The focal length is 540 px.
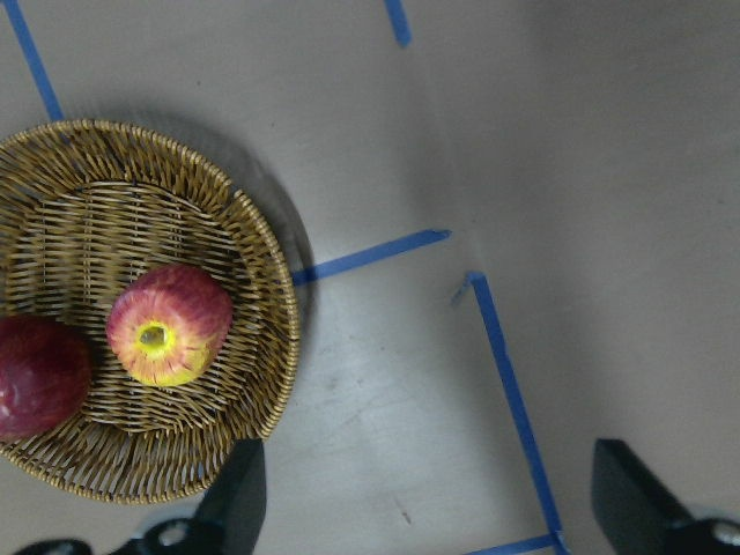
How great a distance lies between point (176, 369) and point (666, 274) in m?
0.323

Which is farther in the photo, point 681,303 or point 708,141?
point 681,303

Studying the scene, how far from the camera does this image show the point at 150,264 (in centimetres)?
38.0

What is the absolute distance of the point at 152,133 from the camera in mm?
329

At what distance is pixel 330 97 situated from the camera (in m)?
0.350

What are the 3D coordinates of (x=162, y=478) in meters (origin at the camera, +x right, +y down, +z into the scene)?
(-0.160, 0.148, 0.397)

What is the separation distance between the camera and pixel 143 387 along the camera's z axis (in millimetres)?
404

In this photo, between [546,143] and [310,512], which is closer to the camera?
[546,143]

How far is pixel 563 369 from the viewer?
0.381 meters

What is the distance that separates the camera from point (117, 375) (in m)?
0.406

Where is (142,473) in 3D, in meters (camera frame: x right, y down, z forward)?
(-0.177, 0.146, 0.401)

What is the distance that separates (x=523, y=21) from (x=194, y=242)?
0.258m

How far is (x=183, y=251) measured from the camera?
377mm

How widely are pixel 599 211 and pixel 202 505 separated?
1.036 ft

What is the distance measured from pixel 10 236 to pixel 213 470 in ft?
0.717

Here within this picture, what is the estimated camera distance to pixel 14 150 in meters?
0.345

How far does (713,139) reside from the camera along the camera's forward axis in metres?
0.338

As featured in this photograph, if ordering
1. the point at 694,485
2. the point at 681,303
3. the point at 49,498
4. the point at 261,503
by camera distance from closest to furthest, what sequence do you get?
1. the point at 261,503
2. the point at 681,303
3. the point at 694,485
4. the point at 49,498

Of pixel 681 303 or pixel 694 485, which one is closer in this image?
pixel 681 303

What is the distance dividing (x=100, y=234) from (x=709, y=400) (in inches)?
17.46

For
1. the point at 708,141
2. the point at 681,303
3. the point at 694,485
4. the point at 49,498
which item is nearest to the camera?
the point at 708,141

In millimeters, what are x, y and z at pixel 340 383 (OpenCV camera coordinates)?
(-29, 77, 395)
